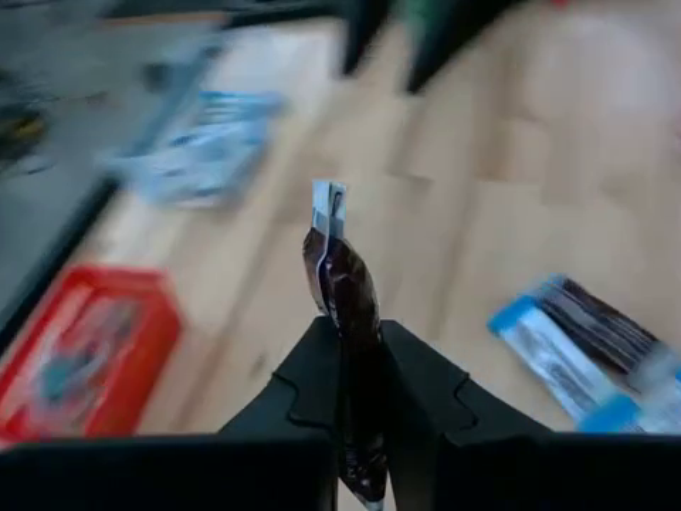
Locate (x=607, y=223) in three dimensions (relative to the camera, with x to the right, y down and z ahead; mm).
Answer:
(192, -23, 340)

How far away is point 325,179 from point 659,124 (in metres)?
0.279

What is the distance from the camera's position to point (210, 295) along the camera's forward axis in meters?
0.403

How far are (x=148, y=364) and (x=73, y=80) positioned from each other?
318.5 cm

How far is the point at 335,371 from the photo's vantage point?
0.077 m

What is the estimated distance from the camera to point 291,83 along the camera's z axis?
559 millimetres

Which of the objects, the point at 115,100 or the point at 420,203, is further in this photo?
the point at 115,100

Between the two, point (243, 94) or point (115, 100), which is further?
point (115, 100)

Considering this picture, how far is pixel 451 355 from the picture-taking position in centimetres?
31.5

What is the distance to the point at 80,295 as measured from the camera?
1.293 feet

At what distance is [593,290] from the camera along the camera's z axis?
315 millimetres

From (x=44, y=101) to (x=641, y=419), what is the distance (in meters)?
3.394

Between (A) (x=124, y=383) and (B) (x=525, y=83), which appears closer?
(A) (x=124, y=383)

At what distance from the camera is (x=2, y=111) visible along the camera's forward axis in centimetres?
283.0

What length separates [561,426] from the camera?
0.273m

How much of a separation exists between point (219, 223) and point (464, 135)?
248 mm

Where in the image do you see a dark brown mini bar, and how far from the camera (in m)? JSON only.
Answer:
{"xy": [339, 278], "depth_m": 0.094}

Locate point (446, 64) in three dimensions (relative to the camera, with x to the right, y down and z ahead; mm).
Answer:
(52, -94, 230)
